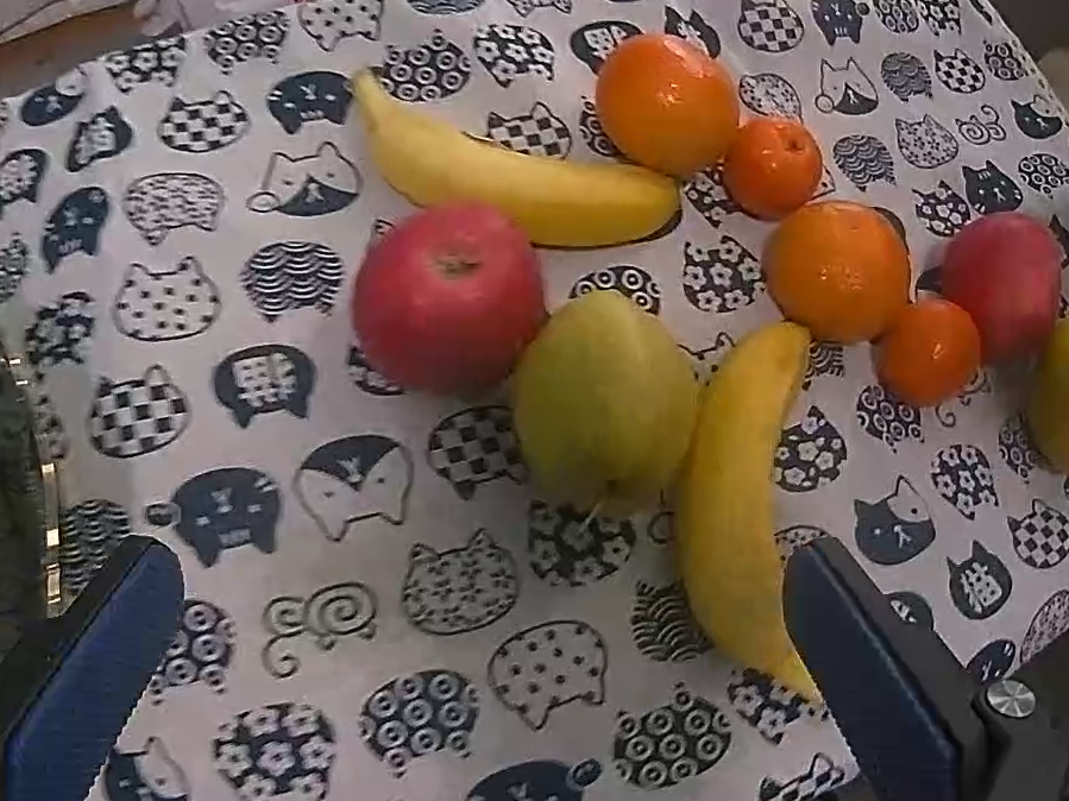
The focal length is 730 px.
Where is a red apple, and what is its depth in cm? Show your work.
Location: (445, 309)
Opposite edges: (352, 317), (541, 286)
Size in pixels = sqrt((541 - 352)**2 + (317 - 286)**2) = 192 px
Physical size ~ 6.6 cm
Depth = focal length * physical size / size in pixels = 730 * 6.6 / 192 = 25.1 cm
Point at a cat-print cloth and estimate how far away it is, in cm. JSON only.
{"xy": [438, 712], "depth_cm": 23.0}
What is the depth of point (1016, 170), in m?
0.351
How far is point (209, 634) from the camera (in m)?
0.225
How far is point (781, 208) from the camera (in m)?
0.317
